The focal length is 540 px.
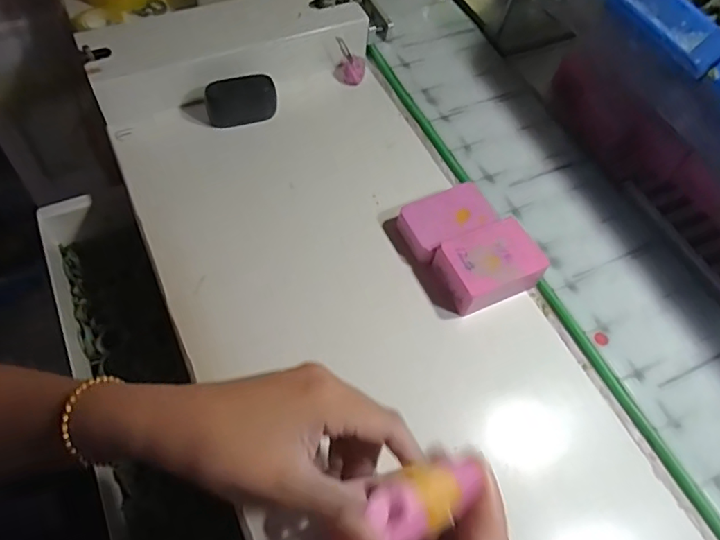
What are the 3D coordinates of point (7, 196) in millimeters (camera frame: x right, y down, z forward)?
(-835, -174, 1241)

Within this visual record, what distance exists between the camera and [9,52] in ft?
2.065

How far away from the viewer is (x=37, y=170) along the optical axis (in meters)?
0.748

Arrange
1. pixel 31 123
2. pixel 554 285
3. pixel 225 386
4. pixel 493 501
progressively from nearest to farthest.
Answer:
pixel 493 501 → pixel 225 386 → pixel 554 285 → pixel 31 123

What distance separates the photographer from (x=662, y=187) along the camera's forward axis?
1.592ft

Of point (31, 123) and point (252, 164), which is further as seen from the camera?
point (31, 123)

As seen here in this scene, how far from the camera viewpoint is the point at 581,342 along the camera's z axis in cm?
39.7

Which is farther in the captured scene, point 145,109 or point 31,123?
point 31,123

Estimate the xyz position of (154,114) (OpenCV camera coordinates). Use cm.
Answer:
(-18.7, -14.1, 48.1)

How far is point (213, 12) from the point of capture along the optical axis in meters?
0.494

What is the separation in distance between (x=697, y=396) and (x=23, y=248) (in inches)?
50.33

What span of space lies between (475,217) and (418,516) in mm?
291

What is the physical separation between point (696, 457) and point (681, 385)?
0.048 m

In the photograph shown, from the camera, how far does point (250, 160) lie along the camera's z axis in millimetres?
531

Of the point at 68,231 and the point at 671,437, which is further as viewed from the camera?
the point at 68,231

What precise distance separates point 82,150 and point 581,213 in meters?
0.615

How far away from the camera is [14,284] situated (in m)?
1.055

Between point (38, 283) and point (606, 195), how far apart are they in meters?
1.051

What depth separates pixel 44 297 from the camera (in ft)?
3.514

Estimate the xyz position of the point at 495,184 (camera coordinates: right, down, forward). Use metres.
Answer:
(0.114, -0.073, 0.462)

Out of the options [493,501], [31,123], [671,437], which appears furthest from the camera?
[31,123]

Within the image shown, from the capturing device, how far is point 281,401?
25.9 centimetres

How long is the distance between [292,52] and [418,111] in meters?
0.129
